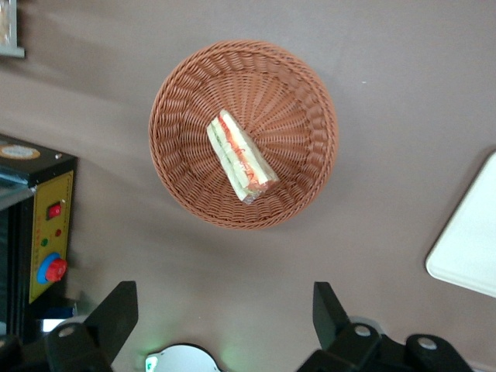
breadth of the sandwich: 56 mm
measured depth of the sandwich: 431 mm
